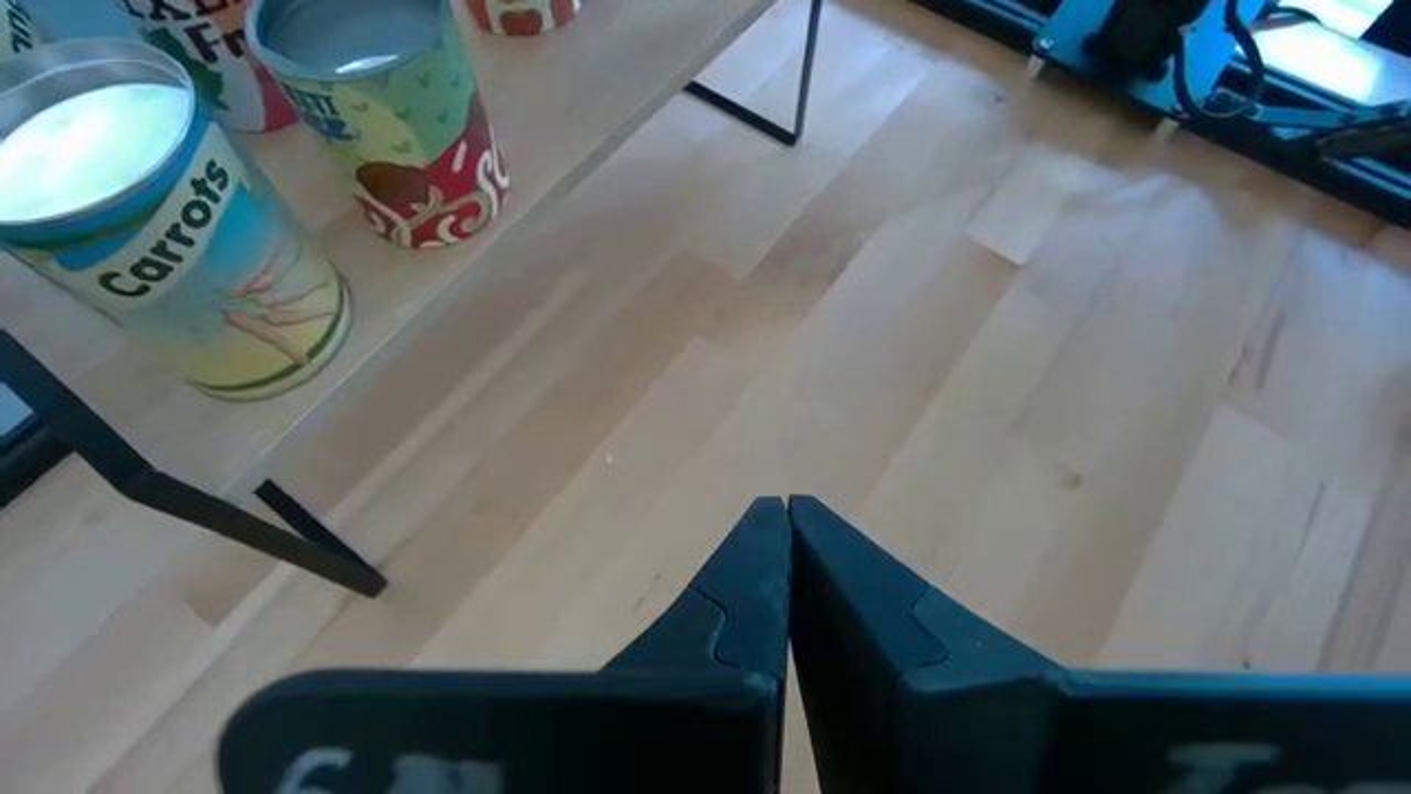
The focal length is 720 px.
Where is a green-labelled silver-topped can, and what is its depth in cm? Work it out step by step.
Pixel: (144, 221)
Opposite edges: (65, 287), (238, 157)
Apparent span = √((238 - 65)² + (287 - 157)²) = 216 px
Physical span ≈ 5.8 cm
Distance = focal length · physical span / apparent span = 720 · 5.8 / 216 = 19.3 cm
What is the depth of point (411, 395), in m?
0.43
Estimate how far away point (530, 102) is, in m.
0.33
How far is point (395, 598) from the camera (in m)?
0.38
